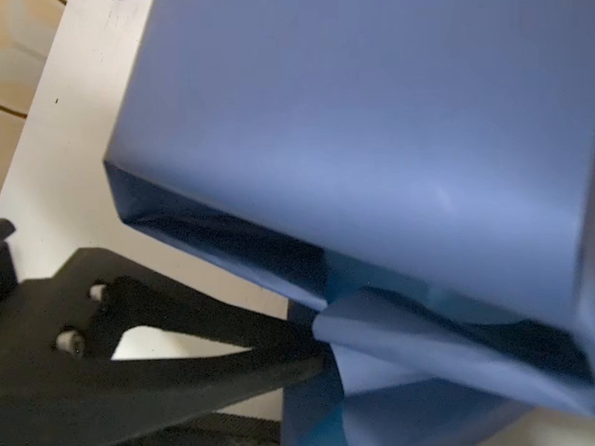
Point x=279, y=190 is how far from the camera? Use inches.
Approximately 3.2 in
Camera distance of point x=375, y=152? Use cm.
Approximately 6.5 cm
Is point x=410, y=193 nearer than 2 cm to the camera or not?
Nope
